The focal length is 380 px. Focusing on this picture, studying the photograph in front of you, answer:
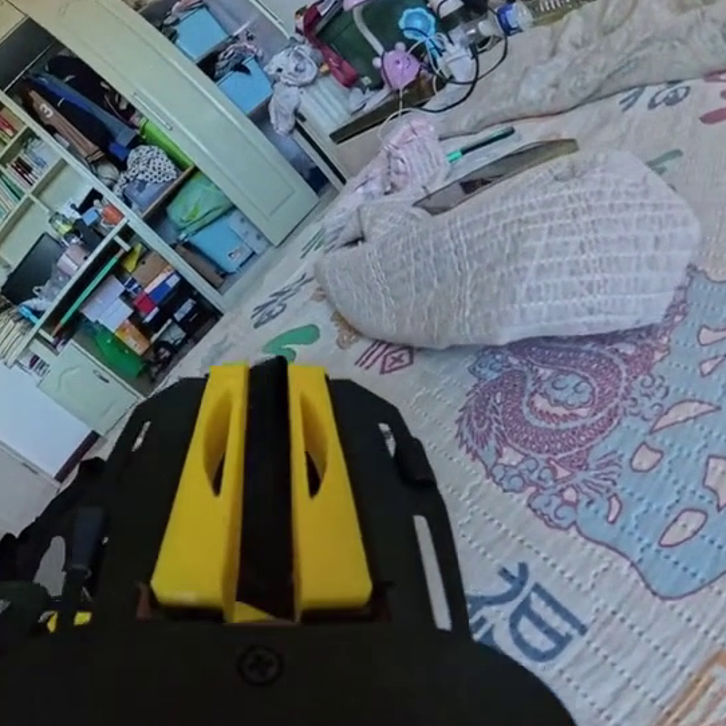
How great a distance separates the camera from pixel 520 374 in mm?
198

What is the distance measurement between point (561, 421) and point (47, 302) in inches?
86.53

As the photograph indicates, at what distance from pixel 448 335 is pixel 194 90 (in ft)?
6.592

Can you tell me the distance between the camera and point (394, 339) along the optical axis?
0.846 feet

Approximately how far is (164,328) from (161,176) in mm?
945

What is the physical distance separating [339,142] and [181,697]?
51.98 inches

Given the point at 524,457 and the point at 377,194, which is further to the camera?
the point at 377,194

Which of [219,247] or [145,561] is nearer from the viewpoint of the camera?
[145,561]

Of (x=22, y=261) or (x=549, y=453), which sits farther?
(x=22, y=261)

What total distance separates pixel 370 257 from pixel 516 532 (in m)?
0.188

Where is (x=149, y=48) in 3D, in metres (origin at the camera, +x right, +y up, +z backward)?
(-0.921, 1.583, -1.277)

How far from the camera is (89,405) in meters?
1.719

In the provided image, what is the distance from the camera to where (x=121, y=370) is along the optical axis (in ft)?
6.122

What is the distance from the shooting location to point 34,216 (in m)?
1.589

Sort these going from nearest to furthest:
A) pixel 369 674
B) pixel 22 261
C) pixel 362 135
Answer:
pixel 369 674 → pixel 362 135 → pixel 22 261

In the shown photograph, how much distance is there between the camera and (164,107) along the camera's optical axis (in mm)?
1415

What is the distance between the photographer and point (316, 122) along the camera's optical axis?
1160mm

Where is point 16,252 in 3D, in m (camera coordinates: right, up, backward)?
(-2.052, 0.726, -1.590)

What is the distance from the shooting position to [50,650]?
0.106ft

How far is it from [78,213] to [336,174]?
1593mm

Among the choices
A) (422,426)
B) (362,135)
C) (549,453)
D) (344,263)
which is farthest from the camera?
(362,135)

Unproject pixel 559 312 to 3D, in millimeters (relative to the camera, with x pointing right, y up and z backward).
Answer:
(91, 23, -165)

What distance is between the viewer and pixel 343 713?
0.038 meters
